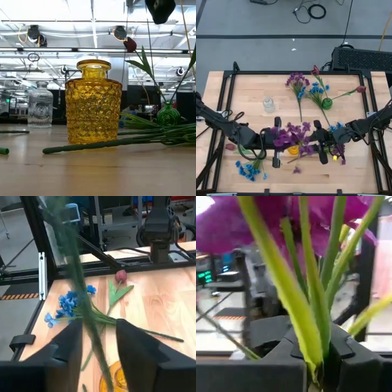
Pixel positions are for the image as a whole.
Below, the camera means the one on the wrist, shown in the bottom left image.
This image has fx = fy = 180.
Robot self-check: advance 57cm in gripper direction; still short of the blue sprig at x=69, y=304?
No.

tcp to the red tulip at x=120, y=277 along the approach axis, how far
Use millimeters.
About 412mm, forward only.

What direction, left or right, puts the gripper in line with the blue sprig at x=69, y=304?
The blue sprig at x=69, y=304? left.

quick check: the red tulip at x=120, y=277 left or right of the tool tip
Looks like right.

